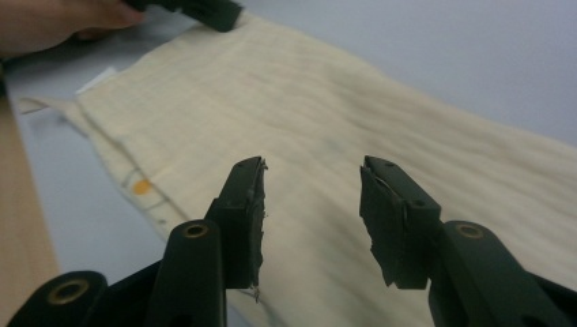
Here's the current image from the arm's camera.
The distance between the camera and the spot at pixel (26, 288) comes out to 15.1 cm.
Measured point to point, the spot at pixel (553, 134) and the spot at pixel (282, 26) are 18.3 cm apart.
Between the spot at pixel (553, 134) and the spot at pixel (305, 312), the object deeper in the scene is the spot at pixel (553, 134).
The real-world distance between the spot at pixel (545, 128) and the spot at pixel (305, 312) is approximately 15.0 cm.
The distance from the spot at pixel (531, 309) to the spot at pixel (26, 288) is 20.6 cm.
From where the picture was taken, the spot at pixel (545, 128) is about 14.9 cm away.
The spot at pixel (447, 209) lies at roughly 13.5 cm from the camera.
